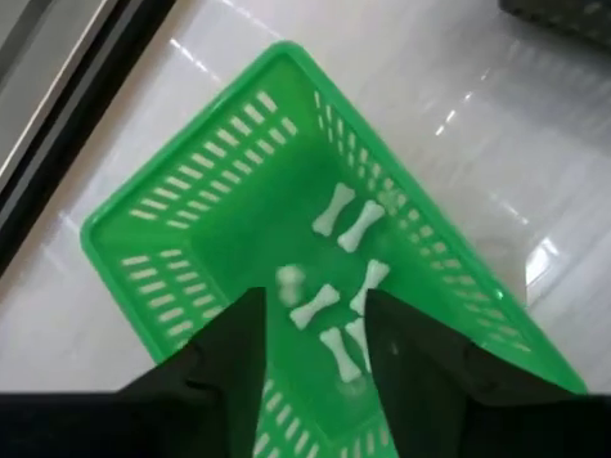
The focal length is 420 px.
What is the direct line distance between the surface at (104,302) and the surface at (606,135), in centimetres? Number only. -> 25
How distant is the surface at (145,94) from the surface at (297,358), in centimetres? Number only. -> 16
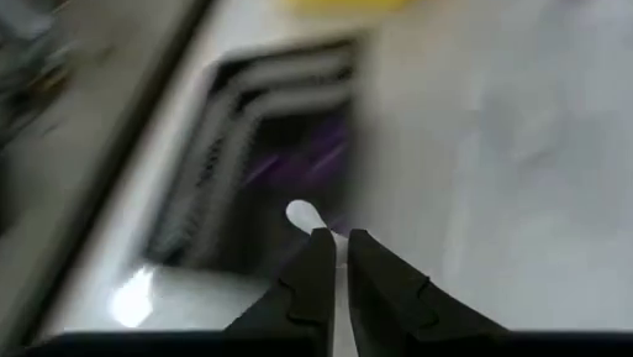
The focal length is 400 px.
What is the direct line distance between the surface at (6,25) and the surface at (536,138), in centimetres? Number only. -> 348
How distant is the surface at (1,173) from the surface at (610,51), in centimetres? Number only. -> 271
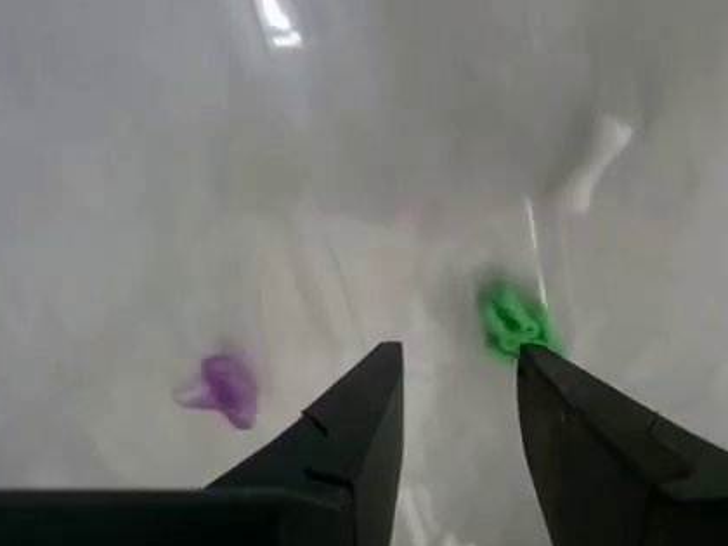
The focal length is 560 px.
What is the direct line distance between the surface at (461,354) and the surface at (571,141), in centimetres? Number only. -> 7
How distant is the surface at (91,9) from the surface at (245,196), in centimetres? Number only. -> 5
